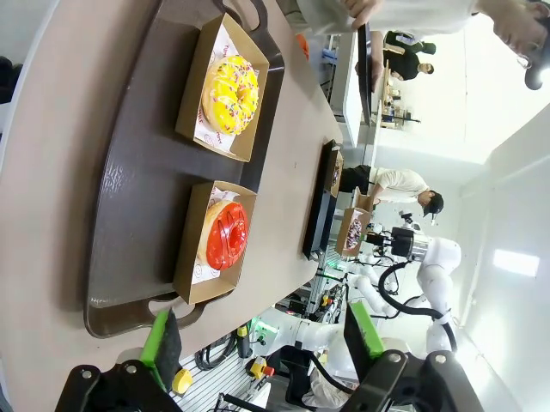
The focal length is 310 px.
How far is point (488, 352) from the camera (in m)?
2.358
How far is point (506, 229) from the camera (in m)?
2.650
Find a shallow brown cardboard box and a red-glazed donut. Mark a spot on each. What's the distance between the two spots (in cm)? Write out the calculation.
Shallow brown cardboard box: pixel (243, 142), depth ≈ 40.4 cm
Red-glazed donut: pixel (224, 235), depth ≈ 39.4 cm
Gap across the image ≈ 12.5 cm
Depth gap = 40.4 − 39.4 = 1.0 cm
Straight-line distance = √(gap across the image² + depth gap²) = √(12.5² + 1.0²) = 12.5 cm
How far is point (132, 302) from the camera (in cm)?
30.1
